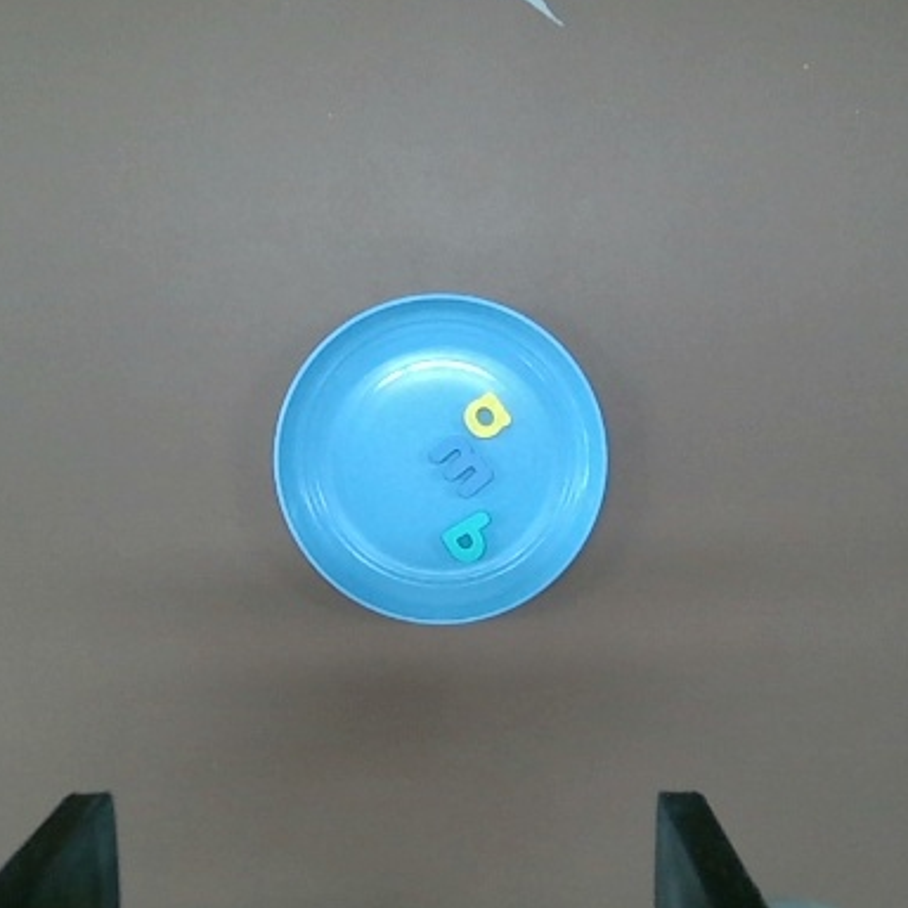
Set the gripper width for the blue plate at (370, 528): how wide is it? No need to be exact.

About 20 cm across.

